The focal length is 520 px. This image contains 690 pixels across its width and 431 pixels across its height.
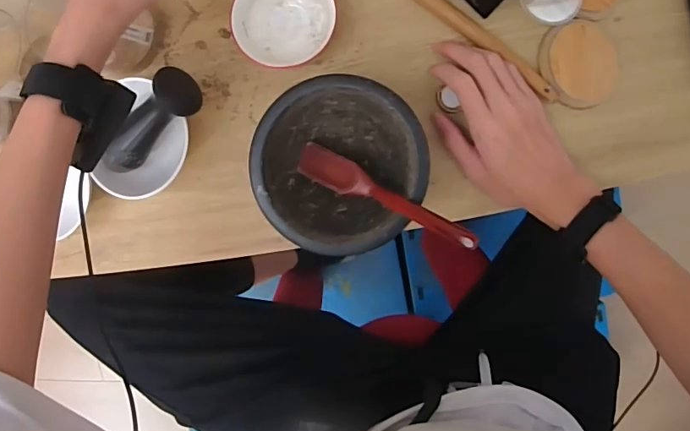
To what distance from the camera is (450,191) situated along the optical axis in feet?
1.500

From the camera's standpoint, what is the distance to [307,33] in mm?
453

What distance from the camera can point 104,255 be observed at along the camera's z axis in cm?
47.6

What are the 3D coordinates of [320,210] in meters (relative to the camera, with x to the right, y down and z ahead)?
(-0.020, -0.004, 0.425)

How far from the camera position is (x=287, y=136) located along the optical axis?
1.345 ft

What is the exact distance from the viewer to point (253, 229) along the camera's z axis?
494 millimetres

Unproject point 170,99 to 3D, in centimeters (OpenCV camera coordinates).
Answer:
(-14.4, -9.6, 40.6)

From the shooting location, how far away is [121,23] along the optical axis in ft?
0.976

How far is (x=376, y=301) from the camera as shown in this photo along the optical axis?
1.044 m

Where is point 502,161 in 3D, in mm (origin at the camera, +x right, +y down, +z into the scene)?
(131, -42, 416)

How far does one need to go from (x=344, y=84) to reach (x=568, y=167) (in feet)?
0.704

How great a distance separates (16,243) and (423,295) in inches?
33.74

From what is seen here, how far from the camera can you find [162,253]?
485 mm

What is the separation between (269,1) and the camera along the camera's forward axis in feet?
1.447
